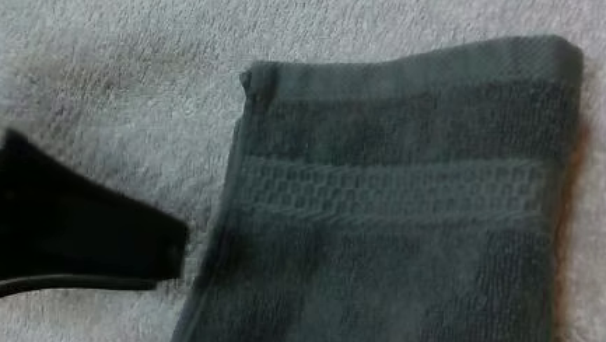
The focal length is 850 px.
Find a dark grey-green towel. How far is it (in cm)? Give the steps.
Pixel: (372, 289)
Edges: (220, 212), (553, 247)
Size in the image = √((553 − 220)² + (247 − 212)²) = 335 px
Real size ≈ 14.8 cm
Depth = focal length × real size / size in the image = 850 × 14.8 / 335 = 37.6 cm
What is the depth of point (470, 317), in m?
0.336
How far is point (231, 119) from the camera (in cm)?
42.3
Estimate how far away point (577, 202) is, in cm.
33.5
